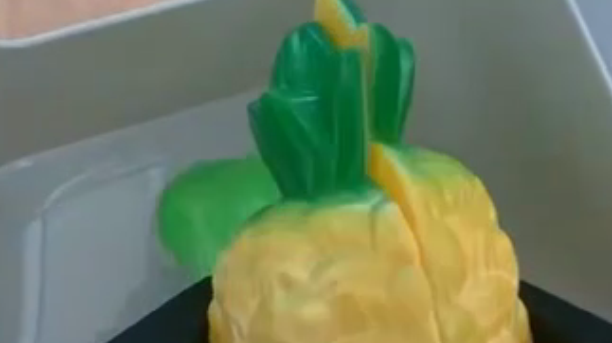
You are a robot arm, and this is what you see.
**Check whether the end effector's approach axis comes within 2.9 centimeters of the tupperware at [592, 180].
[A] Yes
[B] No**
B

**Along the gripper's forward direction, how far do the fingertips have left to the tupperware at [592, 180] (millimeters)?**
13 millimeters.

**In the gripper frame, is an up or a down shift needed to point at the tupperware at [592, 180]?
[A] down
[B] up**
B

